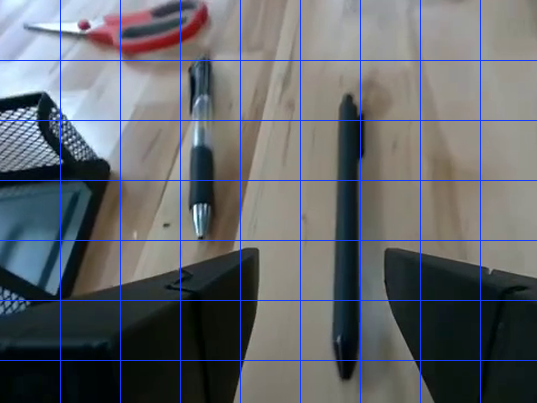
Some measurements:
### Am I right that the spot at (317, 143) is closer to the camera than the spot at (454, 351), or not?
no

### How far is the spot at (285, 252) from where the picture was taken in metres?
0.17 m

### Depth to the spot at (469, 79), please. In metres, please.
0.21 m

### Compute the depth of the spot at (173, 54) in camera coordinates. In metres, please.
0.28 m

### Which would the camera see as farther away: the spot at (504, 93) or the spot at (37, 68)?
the spot at (37, 68)

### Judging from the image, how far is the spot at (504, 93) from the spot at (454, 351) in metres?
0.18 m

